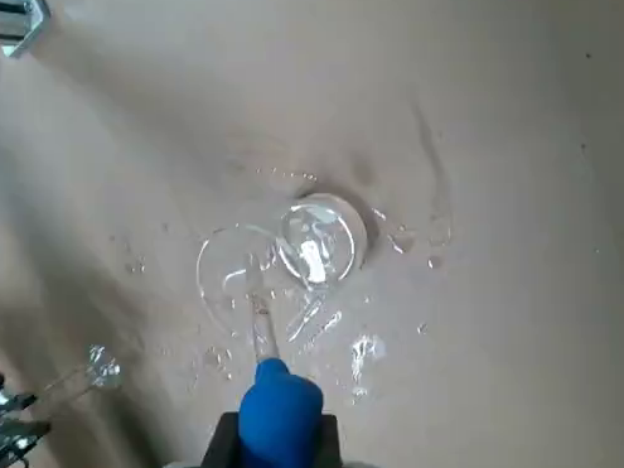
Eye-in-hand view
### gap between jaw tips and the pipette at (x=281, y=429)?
24 mm

